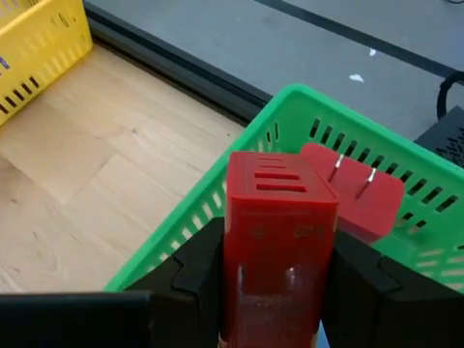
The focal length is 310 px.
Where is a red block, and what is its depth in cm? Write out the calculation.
Pixel: (282, 201)
Opposite edges: (225, 249), (330, 254)
Size in pixels = √((330 − 225)² + (254 − 249)²) = 105 px
Physical size ≈ 2.6 cm
Distance = focal length × physical size / size in pixels = 310 × 2.6 / 105 = 7.7 cm
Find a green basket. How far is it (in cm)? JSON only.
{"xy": [451, 240], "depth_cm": 14.1}
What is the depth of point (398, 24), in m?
1.375
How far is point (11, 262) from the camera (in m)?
0.178
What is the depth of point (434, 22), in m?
1.391
